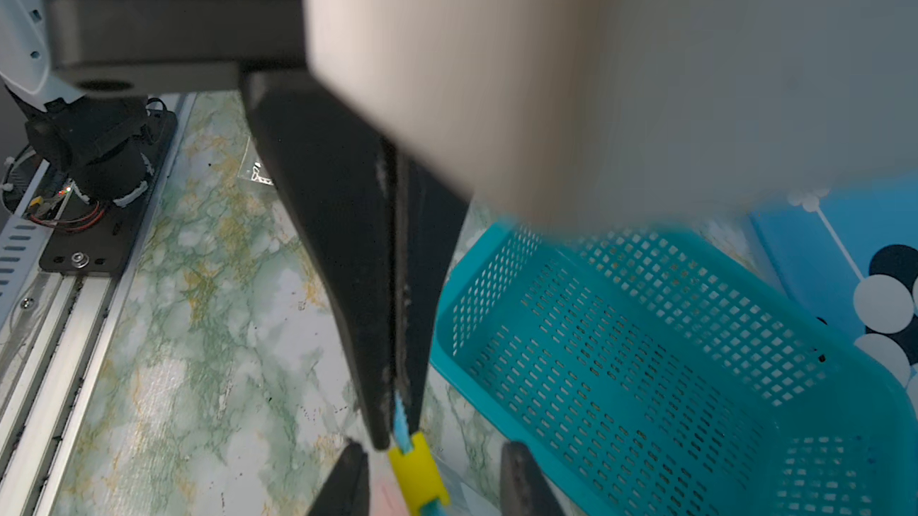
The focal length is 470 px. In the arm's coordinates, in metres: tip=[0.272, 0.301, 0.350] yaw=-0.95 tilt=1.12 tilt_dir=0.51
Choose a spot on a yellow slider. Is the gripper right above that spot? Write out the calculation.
Yellow slider: at (415, 476)
Going straight down, the gripper lands at: (412, 478)
Offset right in the image ≈ 0.001 m
Offset up in the image ≈ 0.000 m
Image right, in the arm's axes = (cos(yaw), sin(yaw)) = (cos(-0.95), sin(-0.95)) = (0.582, -0.813)
Image up, in the arm's axes = (-sin(yaw), cos(yaw)) = (0.813, 0.582)
Move = offset right × image right + offset up × image up = 0.001 × (0.582, -0.813) + 0.000 × (0.813, 0.582) = (0.001, -0.001) m
Target = tip + move = (0.272, 0.301) + (0.001, -0.001) = (0.273, 0.300) m
Length of the move = √(0.001² + (-0.001)²) = 0.001 m
Lined up (within 0.02 m)? 0.001 < 0.02, so yes
